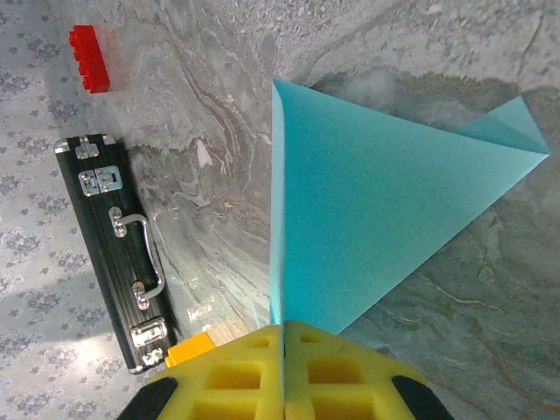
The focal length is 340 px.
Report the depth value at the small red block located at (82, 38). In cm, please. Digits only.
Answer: 36.5
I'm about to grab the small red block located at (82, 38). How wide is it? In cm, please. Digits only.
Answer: 2.5
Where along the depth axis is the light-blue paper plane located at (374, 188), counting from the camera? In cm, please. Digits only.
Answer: 9.9
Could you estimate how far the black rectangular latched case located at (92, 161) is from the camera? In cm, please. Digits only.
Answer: 38.0
